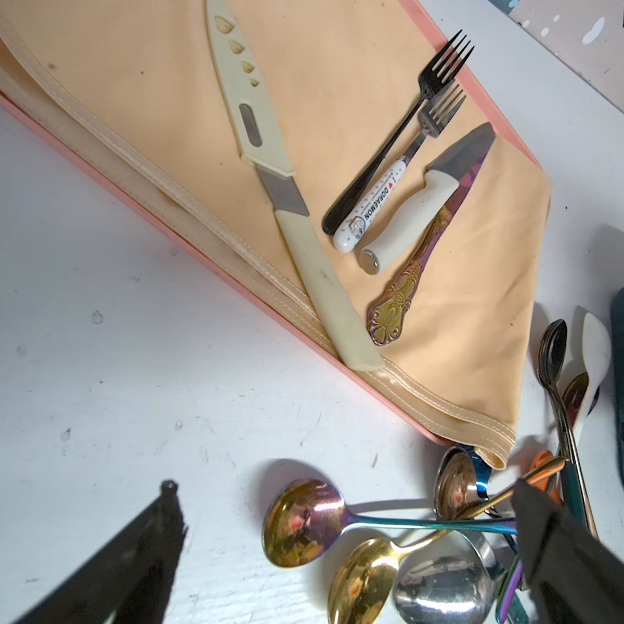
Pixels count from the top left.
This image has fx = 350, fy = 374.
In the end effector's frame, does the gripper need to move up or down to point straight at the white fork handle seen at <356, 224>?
Up
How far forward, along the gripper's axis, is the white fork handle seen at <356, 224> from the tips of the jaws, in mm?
155 mm
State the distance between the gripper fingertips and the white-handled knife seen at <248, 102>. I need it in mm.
202 mm
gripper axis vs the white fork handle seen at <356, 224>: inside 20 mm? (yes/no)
No
